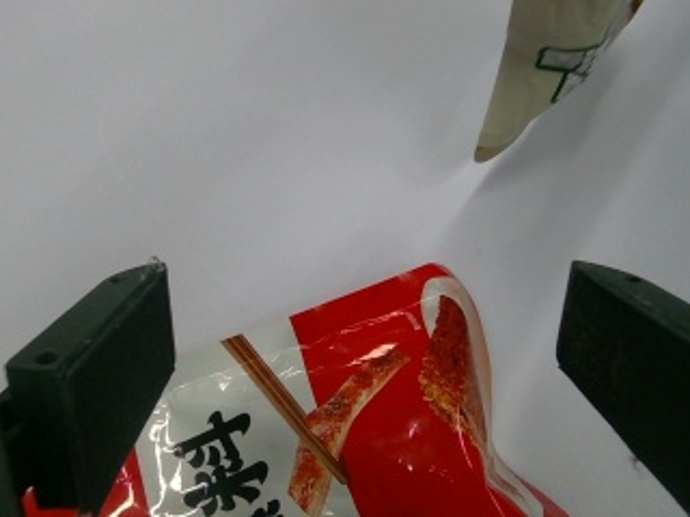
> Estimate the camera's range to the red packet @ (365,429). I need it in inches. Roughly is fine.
5 in
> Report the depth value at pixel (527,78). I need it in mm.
153 mm
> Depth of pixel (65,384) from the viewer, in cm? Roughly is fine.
6 cm
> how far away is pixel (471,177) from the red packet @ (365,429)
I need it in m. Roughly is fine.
0.12 m
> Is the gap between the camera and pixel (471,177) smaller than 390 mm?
yep
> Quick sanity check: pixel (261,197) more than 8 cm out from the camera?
yep
